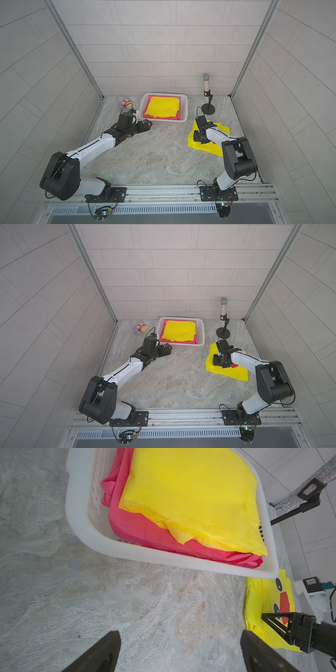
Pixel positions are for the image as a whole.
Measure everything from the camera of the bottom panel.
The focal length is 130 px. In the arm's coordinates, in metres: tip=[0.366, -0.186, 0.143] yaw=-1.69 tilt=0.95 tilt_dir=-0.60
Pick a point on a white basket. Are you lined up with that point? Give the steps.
White basket: pixel (78, 515)
Spot straight below the gripper: (136, 620)
Error right in the picture ≈ -0.080 m
Error up in the picture ≈ 0.082 m
Picture right, in the arm's axes = (cos(yaw), sin(yaw)) = (cos(-1.69), sin(-1.69)) = (-0.119, -0.993)
Picture up, in the arm's axes = (-sin(yaw), cos(yaw)) = (0.993, -0.119)
Move = error right * picture right + error up * picture up = -0.080 * (-0.119, -0.993) + 0.082 * (0.993, -0.119) = (0.091, 0.070) m
Target = tip + move = (0.366, -0.186) + (0.091, 0.070) = (0.457, -0.116) m
Distance to move = sqrt(0.091^2 + 0.070^2) = 0.115 m
Lined up (within 0.02 m)? 0.115 >= 0.02, so no
